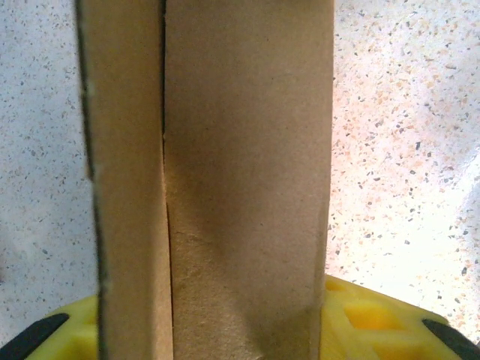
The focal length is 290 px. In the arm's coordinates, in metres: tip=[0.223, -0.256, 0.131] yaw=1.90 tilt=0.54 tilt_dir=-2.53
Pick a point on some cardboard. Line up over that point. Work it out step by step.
Cardboard: at (245, 67)
Where the gripper would land: (243, 286)
Error right in the picture ≈ 0.005 m
Error up in the picture ≈ 0.060 m
Picture right, in the arm's axes = (cos(yaw), sin(yaw)) = (cos(1.90), sin(1.90)) = (-0.323, 0.946)
Picture up, in the arm's axes = (-sin(yaw), cos(yaw)) = (-0.946, -0.323)
Move = error right · picture right + error up · picture up = 0.005 · (-0.323, 0.946) + 0.060 · (-0.946, -0.323) = (-0.058, -0.015) m
Target = tip + move = (0.223, -0.256) + (-0.058, -0.015) = (0.165, -0.271) m
Distance to move = √((-0.058)² + (-0.015)²) = 0.060 m
Lined up already (within 0.02 m)? 0.060 ≥ 0.02, so no
